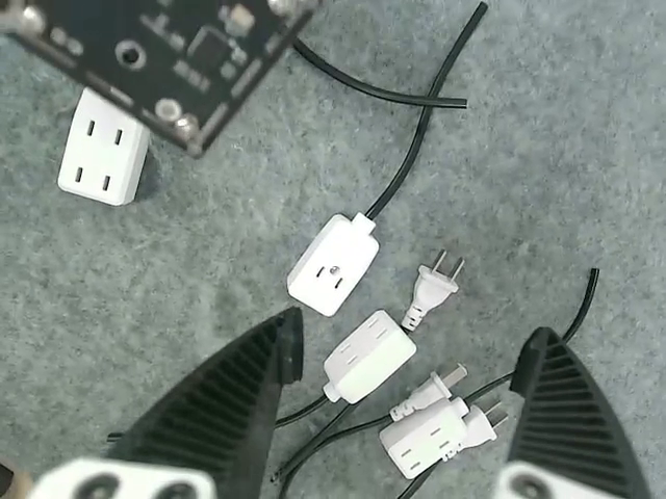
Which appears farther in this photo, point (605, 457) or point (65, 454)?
point (65, 454)

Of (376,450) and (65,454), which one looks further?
(376,450)

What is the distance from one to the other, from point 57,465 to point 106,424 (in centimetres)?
3.5

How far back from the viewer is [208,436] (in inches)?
3.39

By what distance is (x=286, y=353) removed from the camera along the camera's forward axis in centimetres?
11.6

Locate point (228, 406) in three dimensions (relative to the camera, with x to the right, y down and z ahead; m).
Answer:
(-0.023, 0.031, 0.094)

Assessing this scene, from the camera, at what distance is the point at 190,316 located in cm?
25.5

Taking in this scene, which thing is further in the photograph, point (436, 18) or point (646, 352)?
point (646, 352)

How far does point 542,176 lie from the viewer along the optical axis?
28.5 cm

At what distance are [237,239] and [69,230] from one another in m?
0.081

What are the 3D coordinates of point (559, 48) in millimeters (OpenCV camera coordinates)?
(125, -116, 271)

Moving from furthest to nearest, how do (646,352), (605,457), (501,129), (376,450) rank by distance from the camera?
(646,352)
(376,450)
(501,129)
(605,457)

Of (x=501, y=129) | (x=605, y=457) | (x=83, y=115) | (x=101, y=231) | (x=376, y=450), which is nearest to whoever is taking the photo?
(x=605, y=457)

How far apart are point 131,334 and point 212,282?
0.050 m

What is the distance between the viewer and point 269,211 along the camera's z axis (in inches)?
9.89

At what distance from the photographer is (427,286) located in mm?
272

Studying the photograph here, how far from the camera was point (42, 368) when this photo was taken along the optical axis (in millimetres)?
245

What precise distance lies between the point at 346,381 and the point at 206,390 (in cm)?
16.7

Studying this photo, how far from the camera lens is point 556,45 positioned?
27.0 cm

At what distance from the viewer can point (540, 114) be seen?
277 millimetres

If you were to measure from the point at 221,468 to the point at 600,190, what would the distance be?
0.292 meters

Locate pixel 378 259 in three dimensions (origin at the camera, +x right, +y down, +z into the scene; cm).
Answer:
(2.1, 0.5, 27.3)

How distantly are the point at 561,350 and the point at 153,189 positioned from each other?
20.0cm
